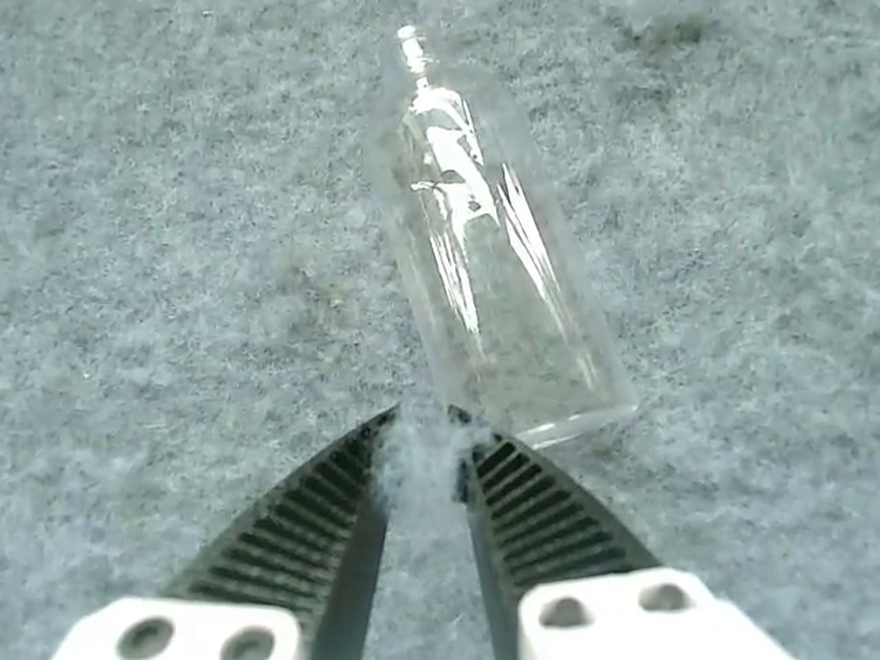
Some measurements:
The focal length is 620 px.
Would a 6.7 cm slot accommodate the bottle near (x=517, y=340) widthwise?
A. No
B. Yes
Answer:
B
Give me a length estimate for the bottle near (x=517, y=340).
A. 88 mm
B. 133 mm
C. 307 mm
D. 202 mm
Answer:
B
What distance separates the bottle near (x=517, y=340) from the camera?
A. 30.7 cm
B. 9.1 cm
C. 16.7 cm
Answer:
C
